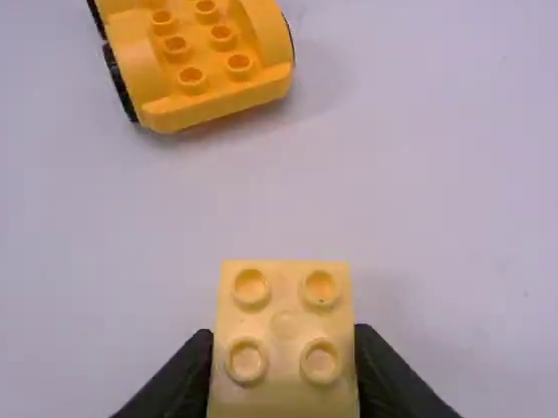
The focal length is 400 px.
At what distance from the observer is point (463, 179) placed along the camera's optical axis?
5.45 inches

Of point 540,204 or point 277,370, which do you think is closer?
point 277,370

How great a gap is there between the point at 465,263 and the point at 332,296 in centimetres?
5.6

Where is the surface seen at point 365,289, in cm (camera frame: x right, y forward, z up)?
(2.6, 11.8, -2.4)

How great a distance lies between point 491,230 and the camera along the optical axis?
12.9cm

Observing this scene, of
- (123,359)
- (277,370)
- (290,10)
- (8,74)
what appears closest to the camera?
(277,370)

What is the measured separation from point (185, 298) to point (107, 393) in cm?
3.1

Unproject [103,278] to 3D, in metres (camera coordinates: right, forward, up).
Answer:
(-0.052, 0.118, -0.021)

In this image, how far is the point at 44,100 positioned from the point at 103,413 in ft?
0.385

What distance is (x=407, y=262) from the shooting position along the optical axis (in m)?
0.123

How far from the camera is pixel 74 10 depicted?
7.07 inches

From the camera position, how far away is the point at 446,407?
5.8cm

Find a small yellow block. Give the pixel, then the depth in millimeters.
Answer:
(283,325), 89 millimeters

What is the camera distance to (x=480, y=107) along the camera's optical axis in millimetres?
156

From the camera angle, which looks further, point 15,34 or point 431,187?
point 15,34

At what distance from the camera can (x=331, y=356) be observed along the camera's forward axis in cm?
8.6

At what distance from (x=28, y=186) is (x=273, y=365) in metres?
0.105

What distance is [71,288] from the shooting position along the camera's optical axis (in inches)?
4.56
